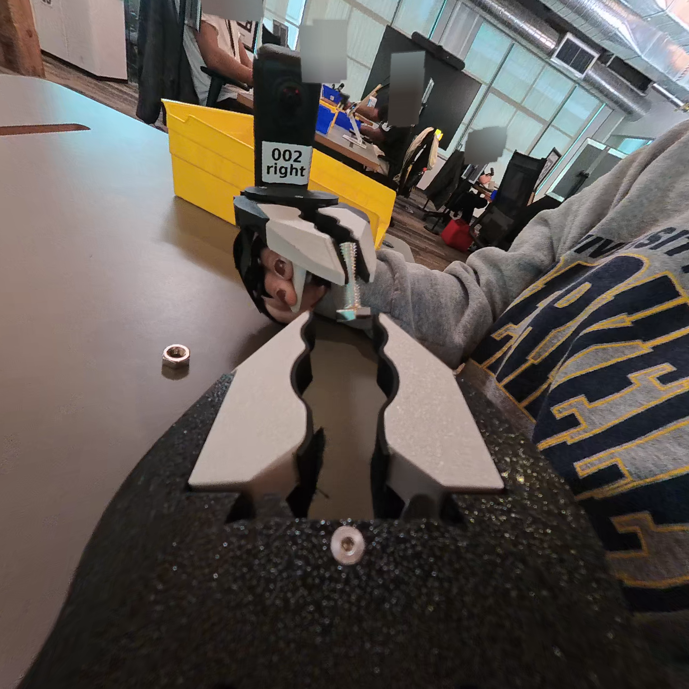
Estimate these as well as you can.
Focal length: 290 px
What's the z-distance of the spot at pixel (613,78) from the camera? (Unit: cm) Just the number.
446.8
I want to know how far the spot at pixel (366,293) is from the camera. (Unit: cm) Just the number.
30.2
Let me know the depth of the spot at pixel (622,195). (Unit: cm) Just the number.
28.0
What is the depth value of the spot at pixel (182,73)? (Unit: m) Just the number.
1.445
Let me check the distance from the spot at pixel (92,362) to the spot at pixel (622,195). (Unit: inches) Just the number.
18.5
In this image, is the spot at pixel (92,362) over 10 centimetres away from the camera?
Yes
